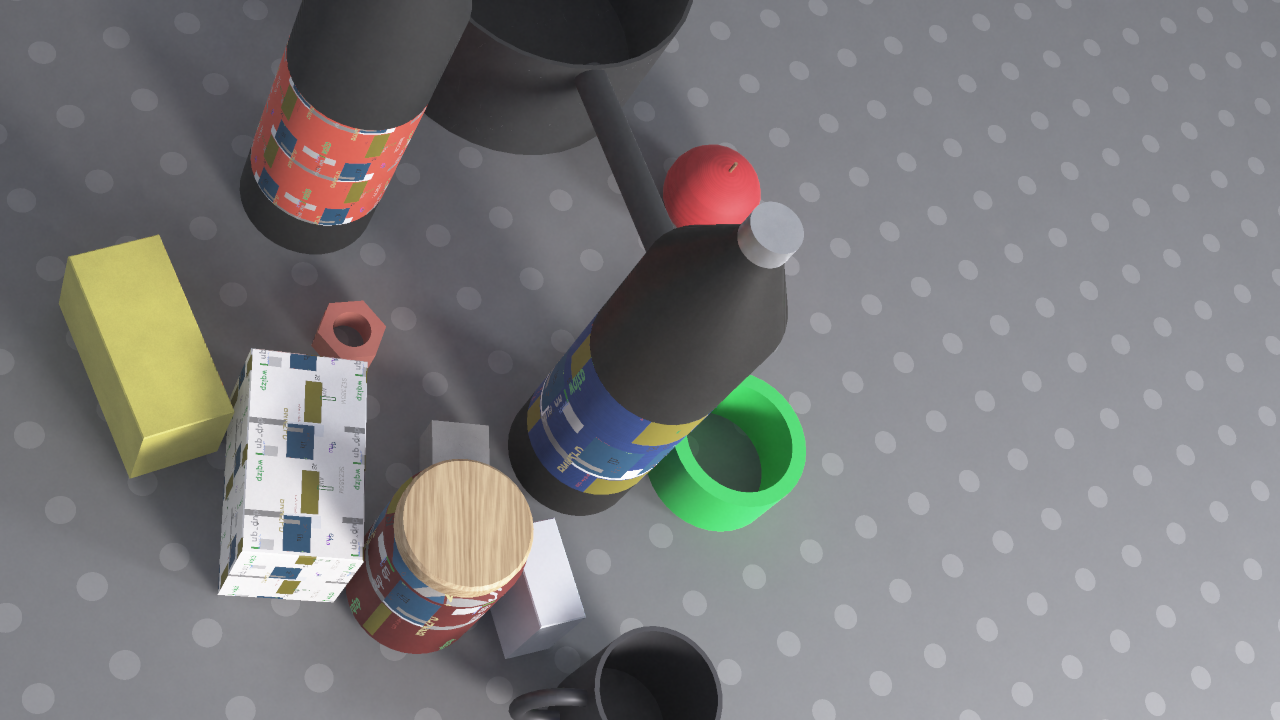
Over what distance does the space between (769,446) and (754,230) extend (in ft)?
1.081

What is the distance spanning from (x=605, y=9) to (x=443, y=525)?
1.649 feet

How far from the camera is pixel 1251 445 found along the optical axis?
1.364m

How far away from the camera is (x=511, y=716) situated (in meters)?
1.010

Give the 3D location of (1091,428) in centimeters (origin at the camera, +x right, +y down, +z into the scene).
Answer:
(34.0, 5.2, 131.0)

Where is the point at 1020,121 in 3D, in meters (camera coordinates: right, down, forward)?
(0.310, -0.194, 1.418)

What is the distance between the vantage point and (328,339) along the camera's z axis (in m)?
1.084

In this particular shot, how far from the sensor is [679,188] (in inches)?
47.36

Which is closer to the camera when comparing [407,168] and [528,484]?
[528,484]

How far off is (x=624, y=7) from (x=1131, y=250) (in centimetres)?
45.8

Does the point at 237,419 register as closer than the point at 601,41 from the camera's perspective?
Yes

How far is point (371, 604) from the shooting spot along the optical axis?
39.42 inches

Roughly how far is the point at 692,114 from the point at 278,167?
14.06 inches

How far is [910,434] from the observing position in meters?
1.245

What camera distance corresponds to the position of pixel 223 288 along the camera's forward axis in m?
1.094

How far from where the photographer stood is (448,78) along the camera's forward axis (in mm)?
1161

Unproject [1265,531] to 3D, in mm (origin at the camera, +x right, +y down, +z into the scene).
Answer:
(479, 131, 1332)

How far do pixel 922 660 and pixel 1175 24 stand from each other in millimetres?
683

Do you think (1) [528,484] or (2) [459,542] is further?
(1) [528,484]

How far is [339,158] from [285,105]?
0.142ft

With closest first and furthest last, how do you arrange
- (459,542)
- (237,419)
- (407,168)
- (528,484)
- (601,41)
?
(459,542) → (237,419) → (528,484) → (407,168) → (601,41)

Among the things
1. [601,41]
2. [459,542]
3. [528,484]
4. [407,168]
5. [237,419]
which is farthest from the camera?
[601,41]

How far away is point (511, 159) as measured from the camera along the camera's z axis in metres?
1.216
